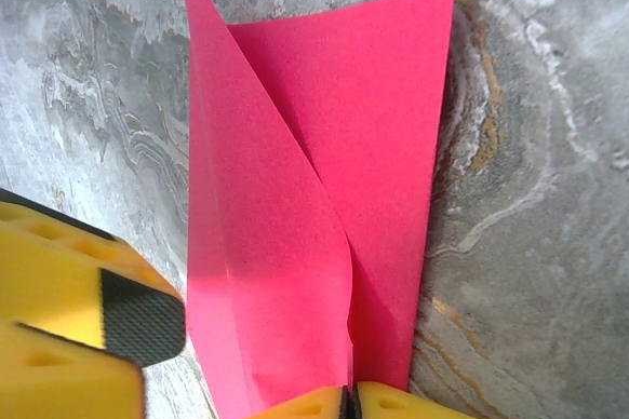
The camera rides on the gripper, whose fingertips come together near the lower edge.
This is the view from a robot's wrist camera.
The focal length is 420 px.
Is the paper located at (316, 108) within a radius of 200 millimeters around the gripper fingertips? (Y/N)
Y
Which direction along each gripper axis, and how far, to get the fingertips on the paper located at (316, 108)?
8 millimeters to the left, 60 millimeters up, 24 millimeters forward
